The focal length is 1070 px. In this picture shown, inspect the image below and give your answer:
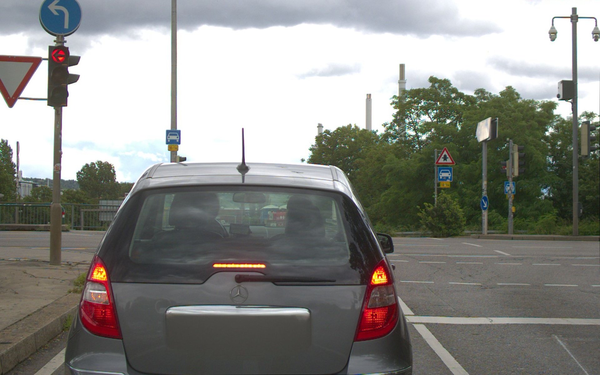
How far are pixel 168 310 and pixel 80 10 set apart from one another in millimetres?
11051

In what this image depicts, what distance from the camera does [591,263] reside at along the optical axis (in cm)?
2041

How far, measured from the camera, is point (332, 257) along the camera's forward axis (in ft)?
17.5

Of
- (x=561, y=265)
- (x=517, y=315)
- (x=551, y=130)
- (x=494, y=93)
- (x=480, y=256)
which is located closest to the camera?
(x=517, y=315)

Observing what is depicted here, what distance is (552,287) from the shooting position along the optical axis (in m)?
15.3

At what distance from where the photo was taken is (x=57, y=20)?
1531 cm

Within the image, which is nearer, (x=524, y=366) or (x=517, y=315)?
(x=524, y=366)

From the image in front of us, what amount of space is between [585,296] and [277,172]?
9.79 metres

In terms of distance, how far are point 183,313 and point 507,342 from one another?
18.2 feet

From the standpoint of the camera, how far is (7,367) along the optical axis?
7584 mm

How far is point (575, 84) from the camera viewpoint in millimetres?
29160

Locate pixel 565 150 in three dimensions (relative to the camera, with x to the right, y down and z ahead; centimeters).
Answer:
(1349, -166, 5404)

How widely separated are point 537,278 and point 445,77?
5850 centimetres

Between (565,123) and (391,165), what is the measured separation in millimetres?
18203

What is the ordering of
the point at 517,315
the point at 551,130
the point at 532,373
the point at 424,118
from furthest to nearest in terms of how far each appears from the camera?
the point at 424,118 → the point at 551,130 → the point at 517,315 → the point at 532,373

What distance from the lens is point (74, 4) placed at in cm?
1532

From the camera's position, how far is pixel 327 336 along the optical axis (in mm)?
5044

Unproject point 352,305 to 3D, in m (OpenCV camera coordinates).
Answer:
(0.26, 0.58, 5.11)

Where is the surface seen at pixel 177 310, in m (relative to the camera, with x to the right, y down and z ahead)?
(-0.57, 0.60, 5.08)

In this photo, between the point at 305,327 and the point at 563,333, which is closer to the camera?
the point at 305,327

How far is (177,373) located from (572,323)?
723cm

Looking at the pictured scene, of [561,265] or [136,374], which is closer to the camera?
[136,374]

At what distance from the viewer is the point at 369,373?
513 cm
